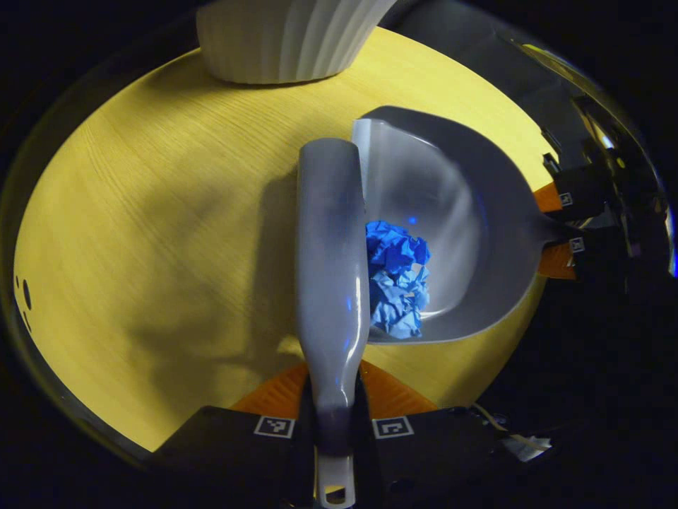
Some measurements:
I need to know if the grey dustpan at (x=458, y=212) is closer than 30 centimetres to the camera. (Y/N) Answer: Y
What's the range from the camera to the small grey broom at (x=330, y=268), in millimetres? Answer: About 112 millimetres
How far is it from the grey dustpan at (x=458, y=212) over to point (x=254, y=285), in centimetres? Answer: About 23.5 centimetres
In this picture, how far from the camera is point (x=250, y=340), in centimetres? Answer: About 17.0 centimetres
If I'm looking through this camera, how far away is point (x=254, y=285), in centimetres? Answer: About 17.2 centimetres
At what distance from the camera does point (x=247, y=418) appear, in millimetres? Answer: About 62 millimetres
